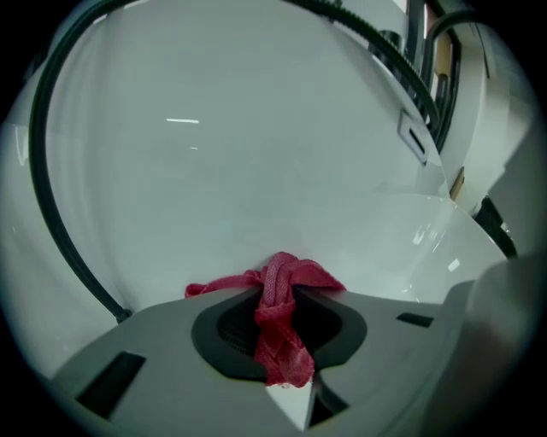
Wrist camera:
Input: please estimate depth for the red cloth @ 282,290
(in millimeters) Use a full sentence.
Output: From the lens, the red cloth @ 282,290 is about 87 mm away.
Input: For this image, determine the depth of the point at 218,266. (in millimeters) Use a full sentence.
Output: The point at 218,266 is at a depth of 101 mm.
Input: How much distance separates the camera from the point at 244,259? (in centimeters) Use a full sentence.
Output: In camera coordinates, the point at 244,259 has a depth of 10.4 cm.
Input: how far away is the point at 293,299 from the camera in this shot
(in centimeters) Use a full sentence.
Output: From the lens, the point at 293,299 is about 8.4 cm away.
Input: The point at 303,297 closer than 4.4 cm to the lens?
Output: No
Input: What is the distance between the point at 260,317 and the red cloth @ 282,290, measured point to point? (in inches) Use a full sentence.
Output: distance from the point at 260,317 to the red cloth @ 282,290 is roughly 1.0 in
